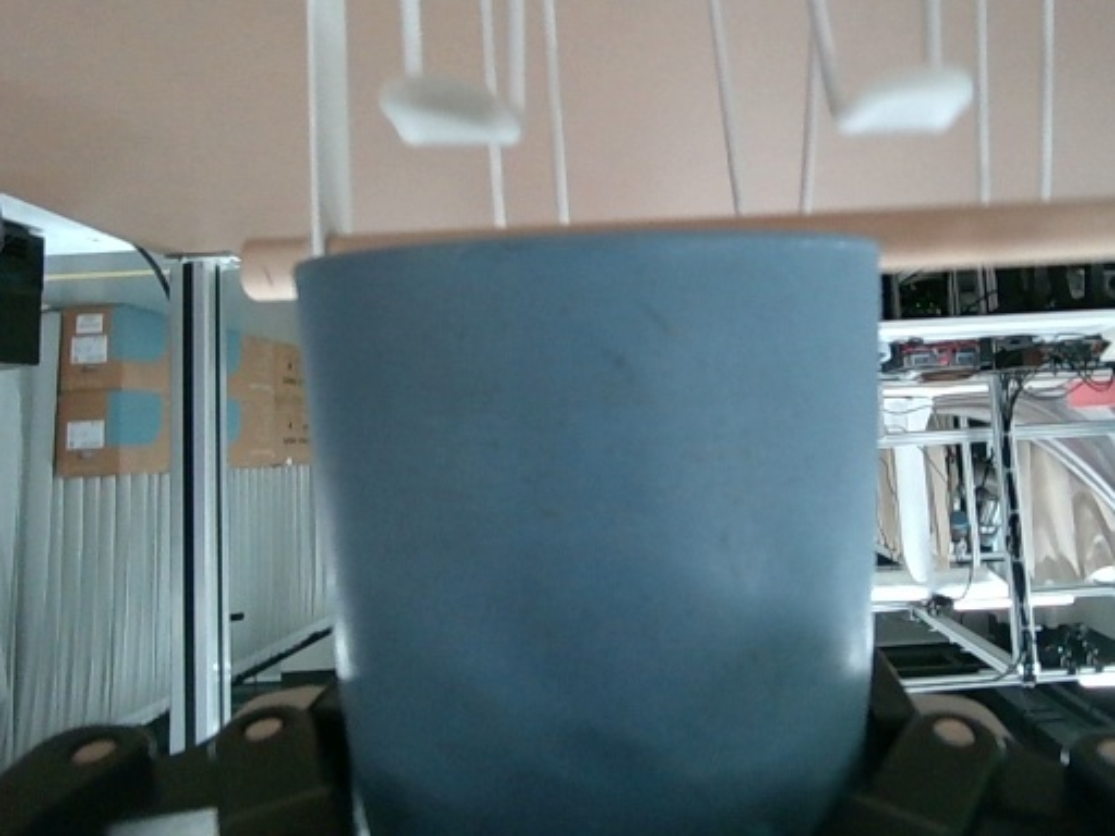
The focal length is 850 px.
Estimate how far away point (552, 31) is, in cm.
41.6
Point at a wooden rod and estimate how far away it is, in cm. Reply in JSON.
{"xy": [1066, 225], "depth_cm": 18.3}
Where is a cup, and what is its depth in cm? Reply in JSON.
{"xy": [599, 532], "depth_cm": 9.3}
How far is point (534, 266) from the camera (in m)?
0.089
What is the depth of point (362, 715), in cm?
10.6
